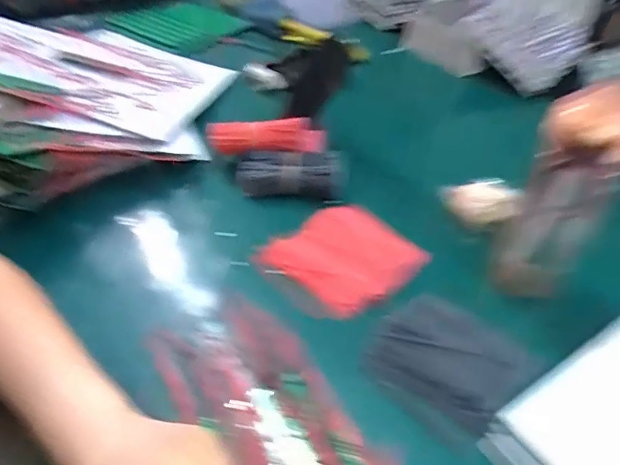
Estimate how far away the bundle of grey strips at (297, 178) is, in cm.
60.4
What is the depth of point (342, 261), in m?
0.52
